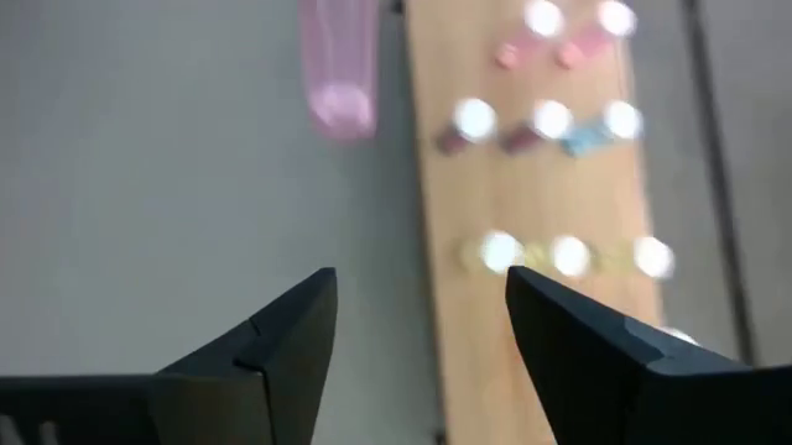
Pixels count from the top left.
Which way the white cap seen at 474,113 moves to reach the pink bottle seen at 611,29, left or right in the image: right.
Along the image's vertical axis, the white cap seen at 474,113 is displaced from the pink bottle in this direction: down.
